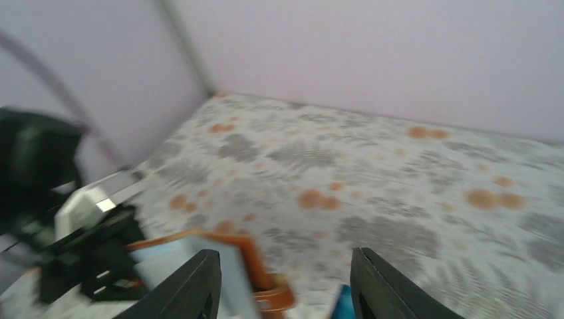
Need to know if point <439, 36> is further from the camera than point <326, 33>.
No.
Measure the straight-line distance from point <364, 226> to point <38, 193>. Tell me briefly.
About 42.8 cm apart.
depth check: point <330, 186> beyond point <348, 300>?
Yes.
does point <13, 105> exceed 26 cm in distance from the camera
Yes.
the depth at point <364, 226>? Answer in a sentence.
It's about 47.1 cm away.
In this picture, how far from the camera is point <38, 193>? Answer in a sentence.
That's 27.4 cm.
